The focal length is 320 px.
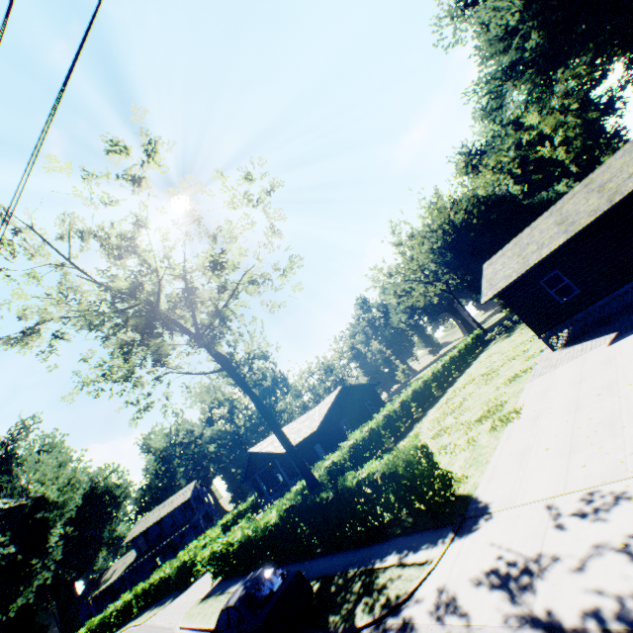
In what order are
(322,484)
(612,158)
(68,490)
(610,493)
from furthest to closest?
(68,490) > (612,158) > (322,484) > (610,493)

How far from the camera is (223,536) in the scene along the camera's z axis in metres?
21.2

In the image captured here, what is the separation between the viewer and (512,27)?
30766 mm

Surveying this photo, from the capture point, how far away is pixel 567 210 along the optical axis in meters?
18.1

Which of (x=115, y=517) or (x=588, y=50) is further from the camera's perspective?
(x=115, y=517)

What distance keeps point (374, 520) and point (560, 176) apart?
60193 millimetres

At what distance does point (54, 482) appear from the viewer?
27000 mm

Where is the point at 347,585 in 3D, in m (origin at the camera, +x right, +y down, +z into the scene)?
(0.93, 8.03, 9.47)

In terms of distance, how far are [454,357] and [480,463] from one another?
31513 millimetres

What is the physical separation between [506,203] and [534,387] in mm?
31527

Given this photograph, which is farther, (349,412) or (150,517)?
(150,517)

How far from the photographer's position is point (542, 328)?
18.1 meters

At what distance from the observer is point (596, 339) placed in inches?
586

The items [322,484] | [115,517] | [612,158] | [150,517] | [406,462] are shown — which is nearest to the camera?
[406,462]

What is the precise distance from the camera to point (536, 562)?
5723mm

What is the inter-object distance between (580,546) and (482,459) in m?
6.31

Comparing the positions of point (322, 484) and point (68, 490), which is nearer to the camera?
point (322, 484)

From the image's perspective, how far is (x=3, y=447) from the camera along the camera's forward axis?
33.1 m

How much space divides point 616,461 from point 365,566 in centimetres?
740

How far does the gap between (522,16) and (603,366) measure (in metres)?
37.0

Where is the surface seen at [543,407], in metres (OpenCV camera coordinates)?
(8.53, 3.44, 11.90)

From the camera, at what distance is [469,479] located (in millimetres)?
10680

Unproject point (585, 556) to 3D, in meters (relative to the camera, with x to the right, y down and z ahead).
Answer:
(4.39, 3.93, 5.18)
